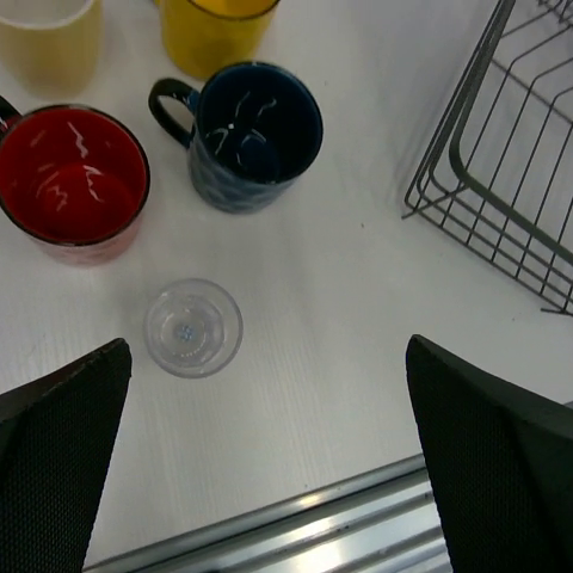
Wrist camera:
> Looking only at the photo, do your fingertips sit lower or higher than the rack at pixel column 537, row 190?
In the photo, the fingertips appear lower than the rack at pixel column 537, row 190.
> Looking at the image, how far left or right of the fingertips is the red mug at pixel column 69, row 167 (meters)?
Probably 0.143 meters to the left.
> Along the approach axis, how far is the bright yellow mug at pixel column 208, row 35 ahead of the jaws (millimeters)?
275 millimeters ahead.
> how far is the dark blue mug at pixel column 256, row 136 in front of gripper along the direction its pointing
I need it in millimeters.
About 262 millimeters, forward only.
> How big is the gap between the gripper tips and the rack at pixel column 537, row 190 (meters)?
Close to 0.436 meters.
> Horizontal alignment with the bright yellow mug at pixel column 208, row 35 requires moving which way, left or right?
left
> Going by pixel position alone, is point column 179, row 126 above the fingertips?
Yes.
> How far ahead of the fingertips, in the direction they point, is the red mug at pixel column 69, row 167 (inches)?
That'd be 8.0 inches.
